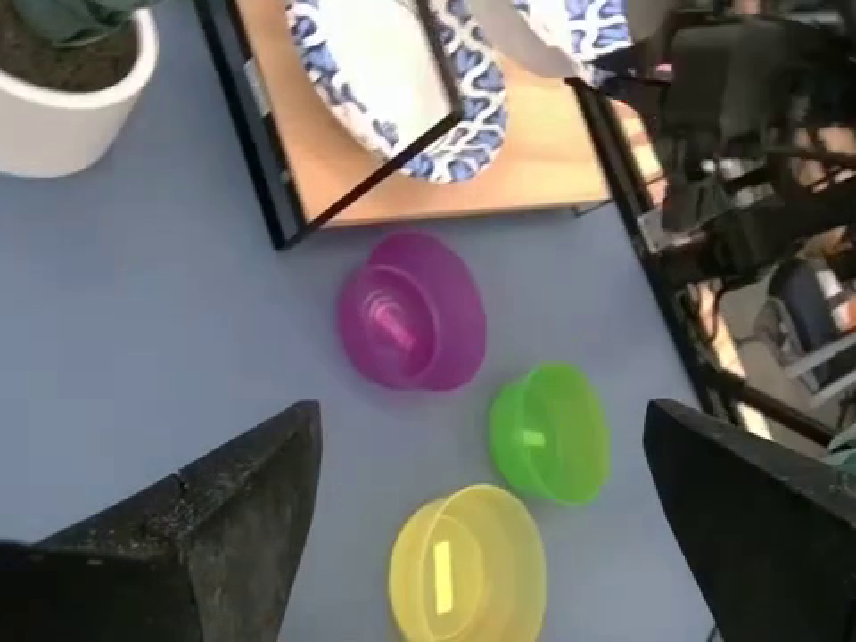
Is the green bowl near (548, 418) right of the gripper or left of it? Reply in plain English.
The green bowl near (548, 418) lies to the gripper's right.
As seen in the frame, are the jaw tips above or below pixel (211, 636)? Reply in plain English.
The jaw tips appear above pixel (211, 636) in the frame.
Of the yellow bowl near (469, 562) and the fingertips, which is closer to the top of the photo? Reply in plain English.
The fingertips are closer to the top edge than the yellow bowl near (469, 562).
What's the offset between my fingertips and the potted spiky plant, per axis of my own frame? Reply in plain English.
The displacement from the fingertips to the potted spiky plant in the end-effector frame is 0.189 m to the left, 0.075 m up and 0.174 m forward.
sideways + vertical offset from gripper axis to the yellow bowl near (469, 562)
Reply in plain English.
The alignment correction needed for the yellow bowl near (469, 562) in the tool frame is 0.016 m to the right and 0.252 m down.
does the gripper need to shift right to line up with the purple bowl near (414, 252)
nope
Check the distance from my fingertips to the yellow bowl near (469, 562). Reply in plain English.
The yellow bowl near (469, 562) is located 0.351 m from the end effector's fingertips.
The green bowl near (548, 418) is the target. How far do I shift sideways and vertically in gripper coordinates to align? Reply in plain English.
To line the gripper up with the green bowl near (548, 418) in its own frame, it should move 0.092 m to the right and 0.201 m down.
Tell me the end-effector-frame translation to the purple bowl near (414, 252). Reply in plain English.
Measured from the fingertips in the gripper's frame, the purple bowl near (414, 252) lies 0.026 m to the left, 0.041 m down and 0.334 m forward.
